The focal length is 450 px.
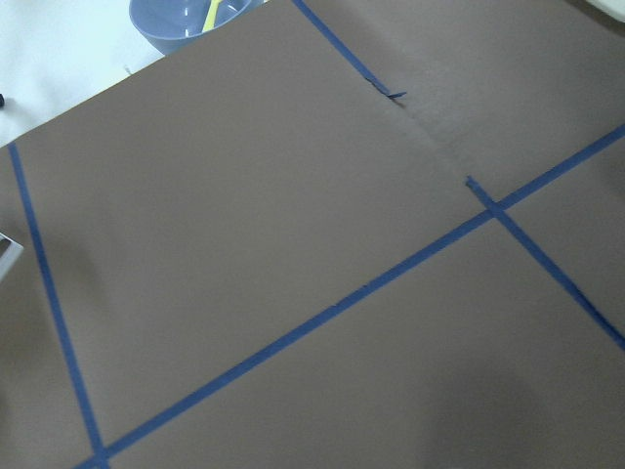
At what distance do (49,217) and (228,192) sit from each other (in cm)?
20.6

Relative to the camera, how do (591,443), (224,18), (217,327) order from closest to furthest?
(591,443) < (217,327) < (224,18)

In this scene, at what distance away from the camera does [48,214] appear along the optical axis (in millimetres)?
500

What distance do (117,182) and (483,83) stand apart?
0.40 metres

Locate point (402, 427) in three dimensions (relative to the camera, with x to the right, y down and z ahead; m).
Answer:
(0.068, 0.143, 0.342)

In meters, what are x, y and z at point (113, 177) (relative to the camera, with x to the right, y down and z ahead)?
(-0.221, -0.066, 0.505)

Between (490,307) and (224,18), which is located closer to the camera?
(490,307)

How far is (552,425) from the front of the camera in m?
0.32

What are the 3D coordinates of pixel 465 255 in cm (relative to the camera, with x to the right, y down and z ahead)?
(13.1, 1.6, 39.0)

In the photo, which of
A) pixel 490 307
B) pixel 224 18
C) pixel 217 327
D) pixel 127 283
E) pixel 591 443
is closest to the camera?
pixel 591 443

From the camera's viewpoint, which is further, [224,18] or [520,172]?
[224,18]

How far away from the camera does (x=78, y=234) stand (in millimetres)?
480

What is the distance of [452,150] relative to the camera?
43.7 cm

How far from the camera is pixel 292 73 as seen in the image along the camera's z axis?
521mm

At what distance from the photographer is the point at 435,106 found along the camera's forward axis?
46.4 centimetres

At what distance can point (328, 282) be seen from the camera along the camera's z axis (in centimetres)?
40.4

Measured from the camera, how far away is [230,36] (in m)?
0.57

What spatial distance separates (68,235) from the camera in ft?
1.58

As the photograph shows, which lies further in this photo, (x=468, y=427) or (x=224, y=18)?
(x=224, y=18)

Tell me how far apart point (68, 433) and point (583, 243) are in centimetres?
46.4

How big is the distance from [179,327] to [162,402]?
0.210ft

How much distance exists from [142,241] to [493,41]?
16.74 inches

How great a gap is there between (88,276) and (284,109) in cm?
26.8
